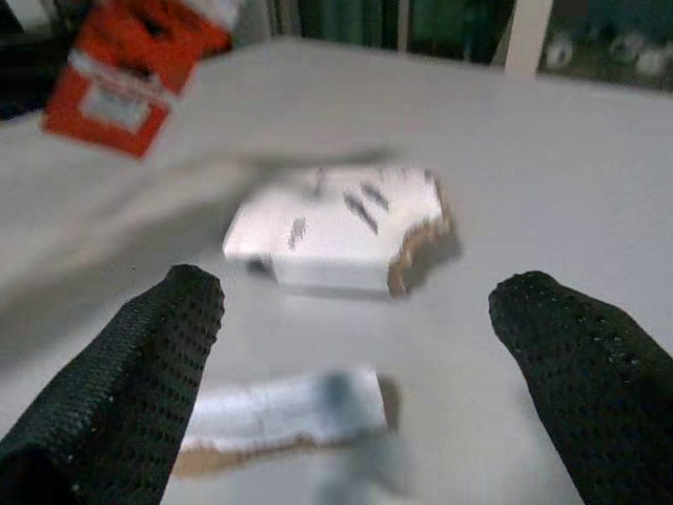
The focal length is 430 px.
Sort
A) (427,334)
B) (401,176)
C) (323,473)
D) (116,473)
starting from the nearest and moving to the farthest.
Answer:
(116,473) < (323,473) < (427,334) < (401,176)

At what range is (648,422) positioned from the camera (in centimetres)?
5.9

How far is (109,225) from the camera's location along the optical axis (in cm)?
27.9

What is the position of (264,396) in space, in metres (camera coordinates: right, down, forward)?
(-0.026, 0.055, 0.156)

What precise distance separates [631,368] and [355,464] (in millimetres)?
113

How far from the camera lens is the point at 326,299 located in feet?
0.71

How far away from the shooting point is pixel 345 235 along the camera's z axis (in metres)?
0.22

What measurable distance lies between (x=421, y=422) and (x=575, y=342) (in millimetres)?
103

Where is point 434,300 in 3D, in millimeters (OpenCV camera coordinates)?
(50, 27, 213)

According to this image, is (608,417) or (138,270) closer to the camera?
(608,417)

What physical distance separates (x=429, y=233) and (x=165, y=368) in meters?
0.19

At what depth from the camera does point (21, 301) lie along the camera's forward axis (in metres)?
0.23

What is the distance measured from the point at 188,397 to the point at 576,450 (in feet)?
0.23

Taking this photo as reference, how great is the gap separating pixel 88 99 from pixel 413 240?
0.601 feet

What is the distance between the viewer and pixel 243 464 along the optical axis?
0.15 metres

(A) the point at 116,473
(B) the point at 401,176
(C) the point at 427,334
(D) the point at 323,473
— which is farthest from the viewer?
(B) the point at 401,176

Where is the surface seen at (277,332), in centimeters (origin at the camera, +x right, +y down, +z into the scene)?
(-2.8, 4.1, 20.2)

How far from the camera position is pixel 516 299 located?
95mm

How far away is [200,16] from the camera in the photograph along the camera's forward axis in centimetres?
22.2

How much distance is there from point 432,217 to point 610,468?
0.608 feet

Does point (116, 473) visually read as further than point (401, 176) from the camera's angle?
No

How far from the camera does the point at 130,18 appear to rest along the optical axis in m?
0.20
